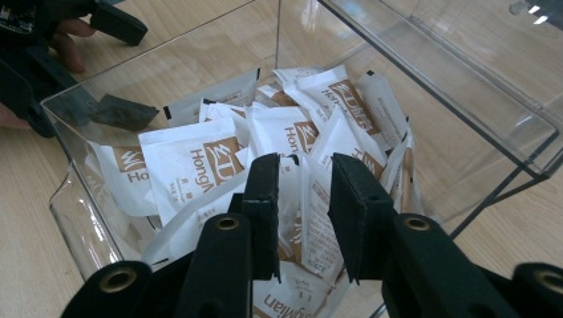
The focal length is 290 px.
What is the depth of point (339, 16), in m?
0.136
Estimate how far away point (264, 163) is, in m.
0.095
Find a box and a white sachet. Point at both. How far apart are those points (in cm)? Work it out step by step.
Box: pixel (466, 56), depth ≈ 28.1 cm
White sachet: pixel (189, 151), depth ≈ 14.8 cm
Offset in the image plane ≈ 24.9 cm
Depth offset = 28.1 − 14.8 = 13.3 cm
Distance = √(offset in the image plane² + depth offset²) = √(24.9² + 13.3²) = 28.2 cm
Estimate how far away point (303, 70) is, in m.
0.201
